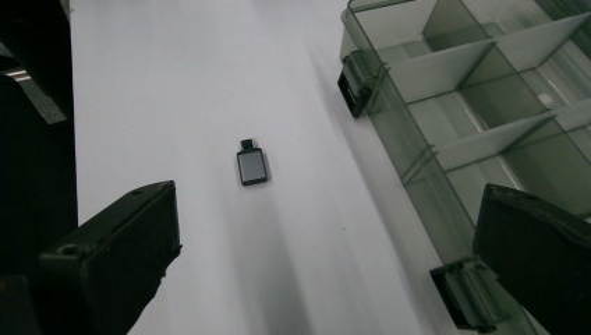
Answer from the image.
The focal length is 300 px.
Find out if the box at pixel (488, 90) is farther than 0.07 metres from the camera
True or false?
true
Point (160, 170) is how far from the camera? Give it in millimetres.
Close to 169 millimetres.
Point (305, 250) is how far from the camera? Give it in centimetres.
Approximately 15.3 centimetres.
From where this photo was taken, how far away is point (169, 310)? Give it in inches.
That's 5.6 inches.
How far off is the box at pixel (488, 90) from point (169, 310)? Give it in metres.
Looks like 0.202 metres.
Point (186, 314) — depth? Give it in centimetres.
Roughly 14.0 centimetres.
